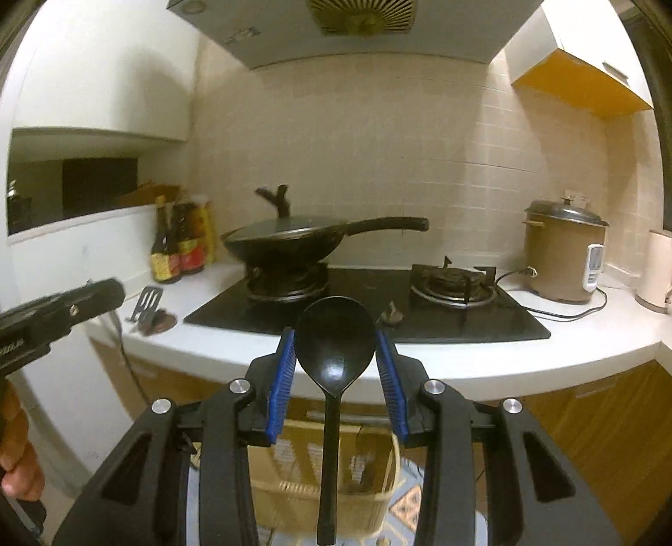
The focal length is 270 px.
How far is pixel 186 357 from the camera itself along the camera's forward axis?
39.0cm

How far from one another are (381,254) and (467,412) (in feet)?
2.80

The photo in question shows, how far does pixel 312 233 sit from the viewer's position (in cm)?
53.1

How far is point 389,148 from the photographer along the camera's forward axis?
798 millimetres

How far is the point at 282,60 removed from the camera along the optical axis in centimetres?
73.6

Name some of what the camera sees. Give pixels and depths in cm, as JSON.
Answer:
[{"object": "black plastic serving spoon", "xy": [335, 358], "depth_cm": 11.9}]

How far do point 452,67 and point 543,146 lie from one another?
1.443 feet

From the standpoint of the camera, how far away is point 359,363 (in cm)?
11.8

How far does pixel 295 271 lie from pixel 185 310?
289 millimetres

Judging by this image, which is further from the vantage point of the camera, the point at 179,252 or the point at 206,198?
the point at 206,198

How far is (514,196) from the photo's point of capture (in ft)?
2.51

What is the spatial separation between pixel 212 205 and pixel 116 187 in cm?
48.8

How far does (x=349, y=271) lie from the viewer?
2.641 feet

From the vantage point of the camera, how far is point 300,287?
0.63 metres

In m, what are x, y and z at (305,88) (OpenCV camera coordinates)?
(-0.107, -0.647, 0.772)

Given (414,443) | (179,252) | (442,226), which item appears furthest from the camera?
(442,226)

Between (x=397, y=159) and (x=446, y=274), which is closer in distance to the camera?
(x=446, y=274)

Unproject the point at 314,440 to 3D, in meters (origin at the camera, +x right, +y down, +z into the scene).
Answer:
(-0.021, 0.163, 0.223)
